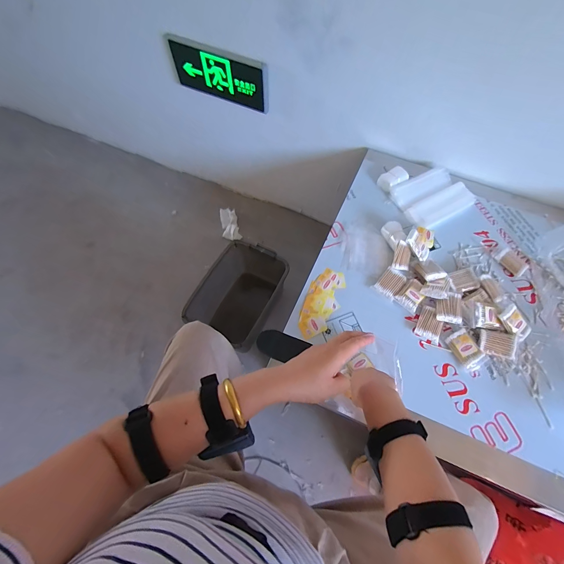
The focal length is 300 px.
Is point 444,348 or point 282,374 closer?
point 282,374

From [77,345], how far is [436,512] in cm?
124.9

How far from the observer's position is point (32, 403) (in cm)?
112.6

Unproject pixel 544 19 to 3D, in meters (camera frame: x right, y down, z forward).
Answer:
(0.807, -0.806, 0.865)

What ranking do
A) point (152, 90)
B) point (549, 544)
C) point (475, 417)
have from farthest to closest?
1. point (152, 90)
2. point (549, 544)
3. point (475, 417)

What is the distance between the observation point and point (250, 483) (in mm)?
504

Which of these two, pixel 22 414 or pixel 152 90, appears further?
pixel 152 90

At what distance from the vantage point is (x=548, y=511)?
55.1cm

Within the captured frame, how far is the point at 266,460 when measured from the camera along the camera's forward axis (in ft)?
3.157

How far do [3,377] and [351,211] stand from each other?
131.9 centimetres

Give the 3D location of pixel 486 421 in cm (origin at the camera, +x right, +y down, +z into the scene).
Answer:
(42.6, 29.0, 59.4)

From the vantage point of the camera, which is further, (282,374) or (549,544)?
(549,544)

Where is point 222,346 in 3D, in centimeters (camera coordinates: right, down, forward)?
(-13.3, 14.7, 69.5)

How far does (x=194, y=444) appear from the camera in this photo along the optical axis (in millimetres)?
354

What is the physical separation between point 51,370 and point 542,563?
61.62 inches

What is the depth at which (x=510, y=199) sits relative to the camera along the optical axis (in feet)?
2.773

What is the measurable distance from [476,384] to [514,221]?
49.8 centimetres

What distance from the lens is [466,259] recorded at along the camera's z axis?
2.464ft

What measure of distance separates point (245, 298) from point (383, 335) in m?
0.720

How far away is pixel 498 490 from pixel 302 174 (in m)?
1.262

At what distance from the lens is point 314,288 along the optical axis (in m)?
0.737

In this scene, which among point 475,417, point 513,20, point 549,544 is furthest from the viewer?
point 513,20

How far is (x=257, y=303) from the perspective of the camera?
1.328m
